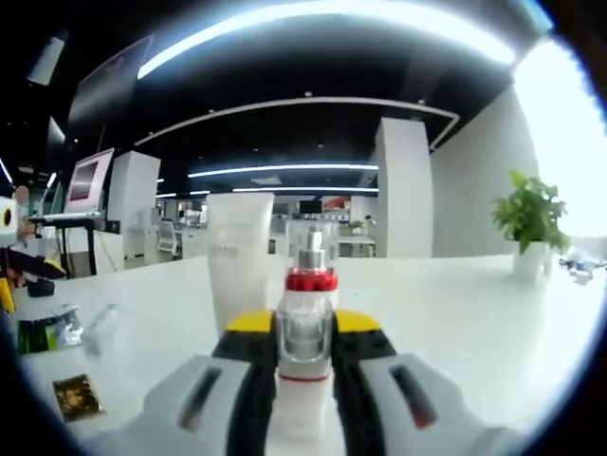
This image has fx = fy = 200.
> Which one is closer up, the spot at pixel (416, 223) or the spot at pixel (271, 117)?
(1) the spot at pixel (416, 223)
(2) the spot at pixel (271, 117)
1
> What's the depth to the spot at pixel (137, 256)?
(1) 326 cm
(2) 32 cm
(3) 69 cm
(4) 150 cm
1
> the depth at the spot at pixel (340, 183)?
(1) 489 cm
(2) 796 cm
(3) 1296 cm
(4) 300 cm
1
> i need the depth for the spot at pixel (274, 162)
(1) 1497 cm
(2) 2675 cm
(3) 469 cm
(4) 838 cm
3
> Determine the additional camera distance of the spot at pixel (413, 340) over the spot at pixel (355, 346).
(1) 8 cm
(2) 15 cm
2
